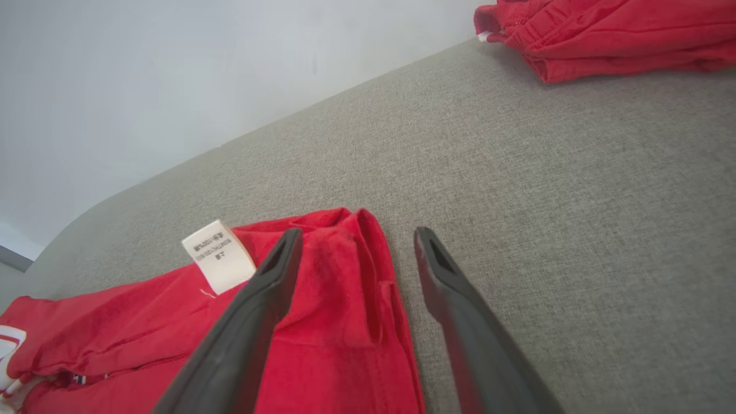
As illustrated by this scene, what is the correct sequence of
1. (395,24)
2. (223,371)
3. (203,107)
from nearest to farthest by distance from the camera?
1. (223,371)
2. (395,24)
3. (203,107)

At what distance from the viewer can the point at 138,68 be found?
46.7 centimetres

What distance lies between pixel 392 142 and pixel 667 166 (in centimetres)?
15.7

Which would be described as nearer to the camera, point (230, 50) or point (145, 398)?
point (145, 398)

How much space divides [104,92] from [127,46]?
118mm

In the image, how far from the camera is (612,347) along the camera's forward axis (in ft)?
0.328

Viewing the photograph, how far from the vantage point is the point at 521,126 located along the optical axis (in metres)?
0.176

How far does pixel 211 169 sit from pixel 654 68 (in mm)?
391

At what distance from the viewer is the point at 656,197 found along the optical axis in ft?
0.402

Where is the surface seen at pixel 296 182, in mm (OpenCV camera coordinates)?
(-57, -40, 231)

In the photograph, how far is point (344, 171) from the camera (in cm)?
21.6

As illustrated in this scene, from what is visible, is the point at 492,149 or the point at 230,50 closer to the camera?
the point at 492,149

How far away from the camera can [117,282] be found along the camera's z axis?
0.822 ft

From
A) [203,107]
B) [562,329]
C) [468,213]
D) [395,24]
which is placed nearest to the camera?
[562,329]

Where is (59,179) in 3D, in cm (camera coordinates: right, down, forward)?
(-74.7, -12.7, 64.8)

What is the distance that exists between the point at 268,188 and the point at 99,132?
1.931ft

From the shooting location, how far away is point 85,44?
0.438 m

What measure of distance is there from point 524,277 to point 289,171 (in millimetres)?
200

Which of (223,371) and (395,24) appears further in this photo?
(395,24)

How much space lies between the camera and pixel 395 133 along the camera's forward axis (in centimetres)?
22.2

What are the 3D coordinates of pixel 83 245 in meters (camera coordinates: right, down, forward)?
(-0.360, 0.018, 0.344)

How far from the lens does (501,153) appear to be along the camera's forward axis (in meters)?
0.168

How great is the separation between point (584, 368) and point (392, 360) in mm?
72
